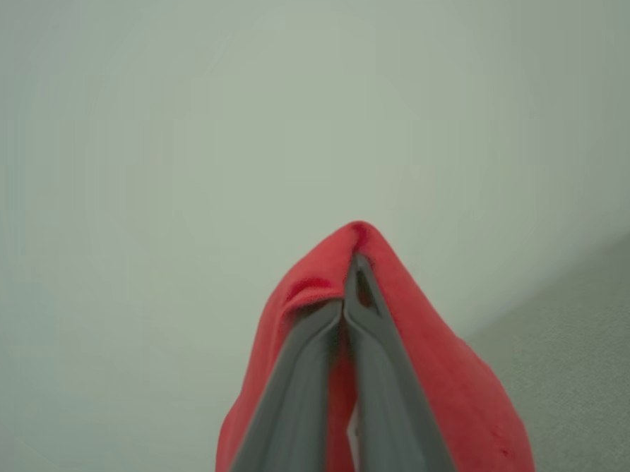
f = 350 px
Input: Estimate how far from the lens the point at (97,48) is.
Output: 458 mm
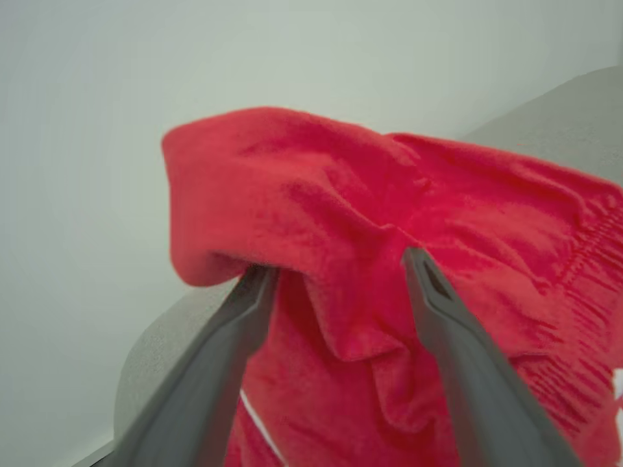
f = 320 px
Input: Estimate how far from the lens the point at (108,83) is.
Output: 360 mm
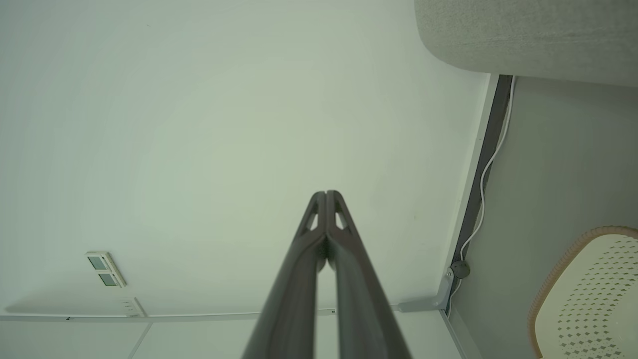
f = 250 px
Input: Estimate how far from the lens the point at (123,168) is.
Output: 626 mm
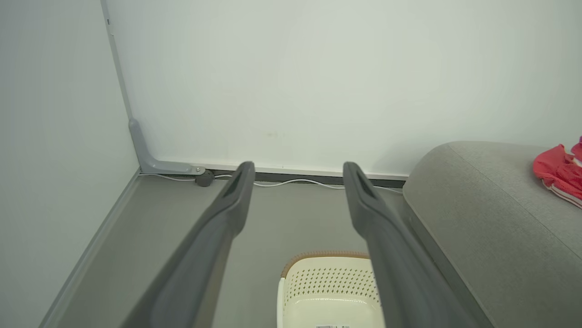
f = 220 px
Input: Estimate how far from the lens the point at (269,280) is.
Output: 519 mm
